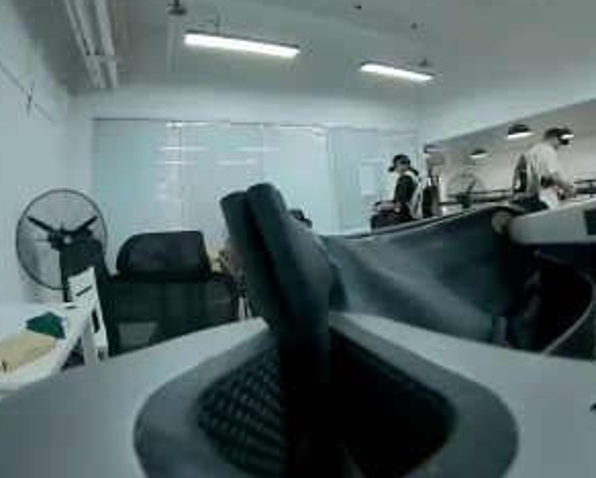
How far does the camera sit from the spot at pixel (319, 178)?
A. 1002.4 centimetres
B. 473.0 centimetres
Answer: B
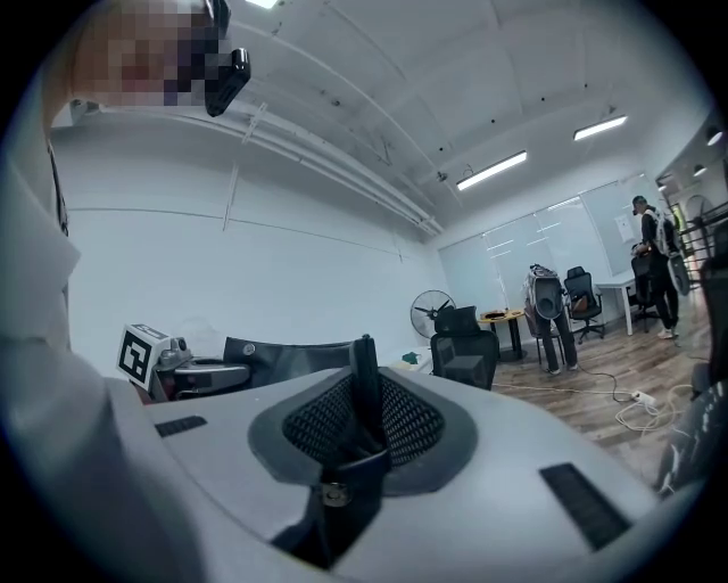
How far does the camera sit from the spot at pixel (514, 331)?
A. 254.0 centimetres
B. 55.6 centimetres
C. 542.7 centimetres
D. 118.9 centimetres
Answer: A
